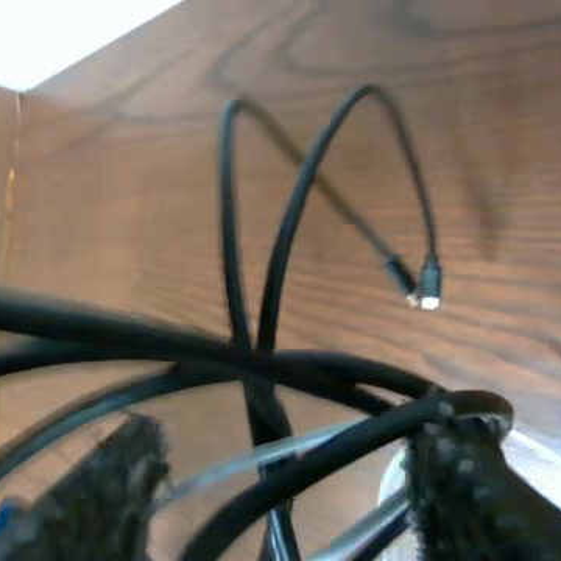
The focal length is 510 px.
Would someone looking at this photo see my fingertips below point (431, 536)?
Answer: no
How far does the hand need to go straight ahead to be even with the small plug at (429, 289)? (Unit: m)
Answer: 0.224
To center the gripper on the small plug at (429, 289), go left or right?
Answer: right
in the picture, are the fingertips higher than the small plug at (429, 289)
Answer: no
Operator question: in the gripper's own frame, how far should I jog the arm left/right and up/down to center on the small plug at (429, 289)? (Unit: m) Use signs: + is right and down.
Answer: [0.098, 0.071]
